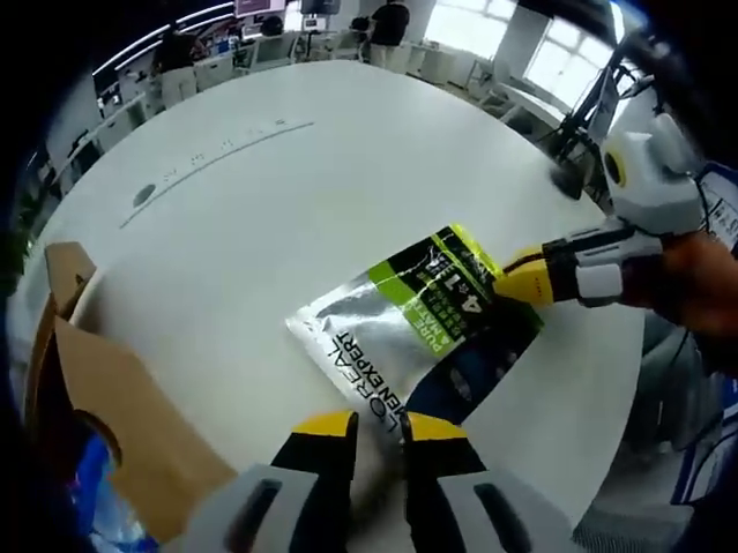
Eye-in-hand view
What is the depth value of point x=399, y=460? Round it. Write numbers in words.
eleven centimetres

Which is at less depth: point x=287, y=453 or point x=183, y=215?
point x=287, y=453

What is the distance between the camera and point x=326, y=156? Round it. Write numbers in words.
twenty-four centimetres

